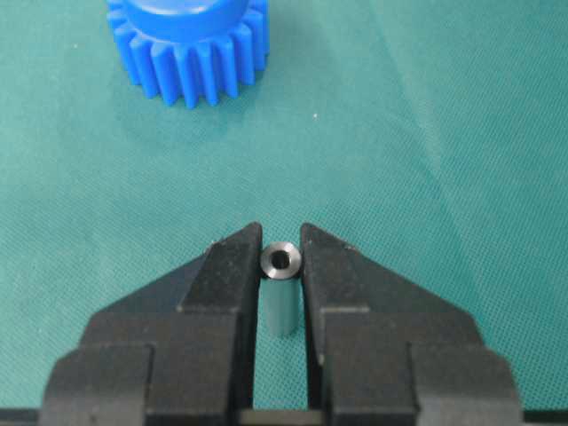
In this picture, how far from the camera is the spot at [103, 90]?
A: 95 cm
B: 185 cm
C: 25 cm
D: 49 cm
C
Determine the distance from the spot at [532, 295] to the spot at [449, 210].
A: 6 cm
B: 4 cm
B
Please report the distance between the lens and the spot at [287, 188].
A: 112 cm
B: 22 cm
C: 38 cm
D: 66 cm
B
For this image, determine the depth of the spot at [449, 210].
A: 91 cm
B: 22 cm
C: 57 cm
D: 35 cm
B
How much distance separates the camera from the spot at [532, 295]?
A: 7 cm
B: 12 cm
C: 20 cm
C
